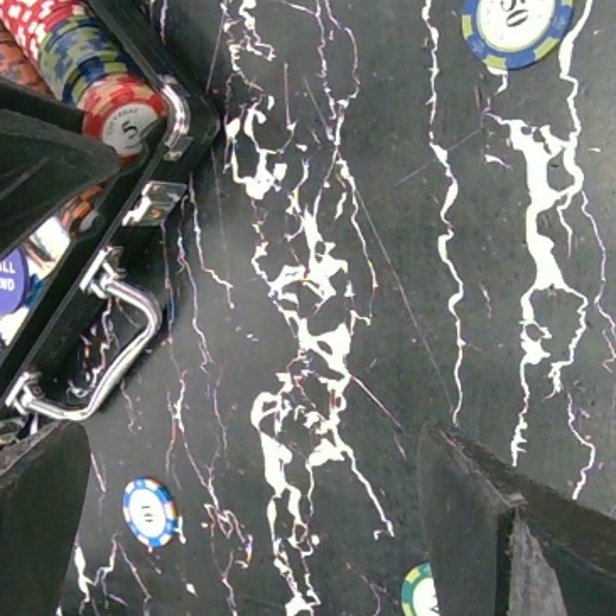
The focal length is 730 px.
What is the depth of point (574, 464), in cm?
27.4
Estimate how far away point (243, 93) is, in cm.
33.5
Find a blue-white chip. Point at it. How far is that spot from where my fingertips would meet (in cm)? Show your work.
Where the fingertips would meet: pixel (247, 437), depth ≈ 14.9 cm
Blue-white chip: pixel (149, 507), depth ≈ 41.6 cm
Ahead = object depth − fingertip depth = 41.6 − 14.9 = 26.7 cm
Right of the fingertips ≈ -7.0 cm
Down from the fingertips ≈ 7.2 cm
Straight-line distance = √(ahead² + right² + down²) = √(26.7² + (-7.0)² + 7.2²) = 28.5 cm
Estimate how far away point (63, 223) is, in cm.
35.3
